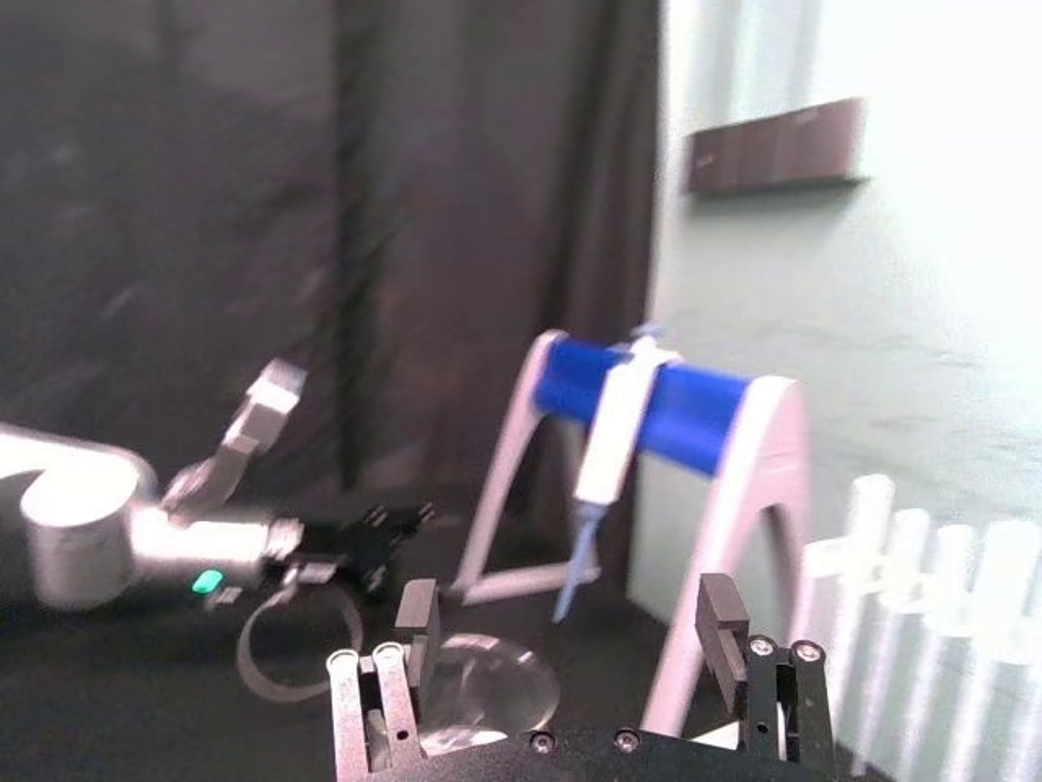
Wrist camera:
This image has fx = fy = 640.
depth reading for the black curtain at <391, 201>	88.4 cm
